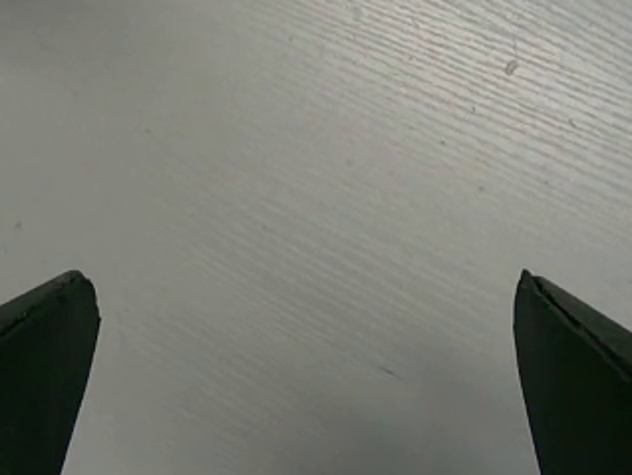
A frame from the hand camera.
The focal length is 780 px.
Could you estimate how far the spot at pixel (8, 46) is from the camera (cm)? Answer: 34.3
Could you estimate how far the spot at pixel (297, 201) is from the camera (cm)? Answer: 31.8
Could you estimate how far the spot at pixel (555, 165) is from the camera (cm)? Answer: 29.6
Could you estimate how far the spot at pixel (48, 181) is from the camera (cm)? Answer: 34.0
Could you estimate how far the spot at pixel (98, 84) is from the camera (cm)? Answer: 33.4
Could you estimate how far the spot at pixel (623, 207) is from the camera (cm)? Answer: 29.1
